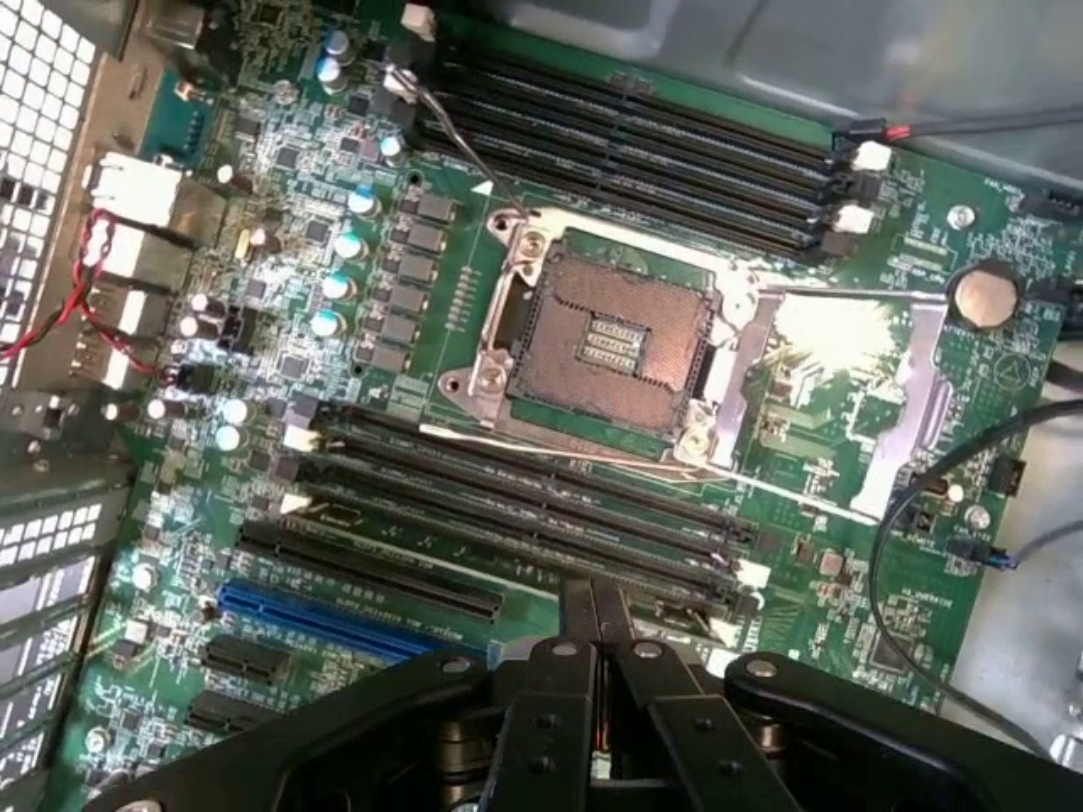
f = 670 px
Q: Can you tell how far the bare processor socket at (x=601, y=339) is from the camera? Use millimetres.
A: 221 millimetres
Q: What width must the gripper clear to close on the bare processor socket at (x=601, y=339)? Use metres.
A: 0.056 metres
